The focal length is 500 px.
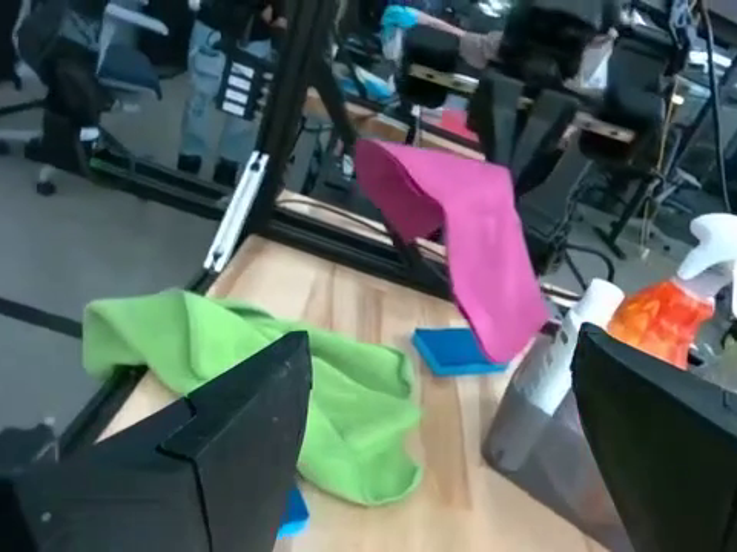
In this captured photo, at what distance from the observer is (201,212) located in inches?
25.32

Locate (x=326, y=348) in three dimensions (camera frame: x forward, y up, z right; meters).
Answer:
(0.454, -0.065, -0.037)

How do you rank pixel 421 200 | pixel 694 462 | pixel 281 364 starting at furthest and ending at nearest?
1. pixel 421 200
2. pixel 281 364
3. pixel 694 462

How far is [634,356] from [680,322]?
333 millimetres

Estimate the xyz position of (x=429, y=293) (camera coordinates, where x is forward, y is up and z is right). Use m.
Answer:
(0.673, -0.024, 0.083)

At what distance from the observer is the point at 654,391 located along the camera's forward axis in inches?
2.88

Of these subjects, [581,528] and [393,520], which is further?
[581,528]

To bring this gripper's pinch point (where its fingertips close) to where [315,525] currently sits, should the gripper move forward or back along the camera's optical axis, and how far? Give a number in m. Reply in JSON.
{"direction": "forward", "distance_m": 0.226}

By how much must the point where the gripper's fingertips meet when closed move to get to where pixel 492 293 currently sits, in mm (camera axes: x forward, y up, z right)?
(187, 8, 56)

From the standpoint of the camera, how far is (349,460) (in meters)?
0.362

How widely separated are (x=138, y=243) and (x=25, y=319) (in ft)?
1.952

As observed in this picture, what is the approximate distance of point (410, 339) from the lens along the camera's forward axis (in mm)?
565

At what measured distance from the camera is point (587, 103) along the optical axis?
1.122 ft

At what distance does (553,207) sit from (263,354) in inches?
22.94

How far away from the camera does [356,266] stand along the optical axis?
665 millimetres

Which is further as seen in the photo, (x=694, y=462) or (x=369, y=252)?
(x=369, y=252)

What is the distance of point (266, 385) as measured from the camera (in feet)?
0.265

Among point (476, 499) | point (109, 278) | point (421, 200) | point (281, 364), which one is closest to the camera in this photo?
point (281, 364)

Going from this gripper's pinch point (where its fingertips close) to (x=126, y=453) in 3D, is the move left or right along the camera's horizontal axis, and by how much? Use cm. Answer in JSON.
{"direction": "left", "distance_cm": 4.7}

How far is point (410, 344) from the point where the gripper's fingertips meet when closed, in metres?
0.453

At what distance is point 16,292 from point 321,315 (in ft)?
4.803

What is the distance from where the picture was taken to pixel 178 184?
25.86 inches

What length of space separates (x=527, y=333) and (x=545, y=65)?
18.6cm

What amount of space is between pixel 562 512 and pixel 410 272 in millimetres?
347

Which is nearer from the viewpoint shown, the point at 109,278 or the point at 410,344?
the point at 410,344

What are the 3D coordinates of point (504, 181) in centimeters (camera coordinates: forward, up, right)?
(31.1, 6.0, 8.6)

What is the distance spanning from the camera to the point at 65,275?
5.687 ft
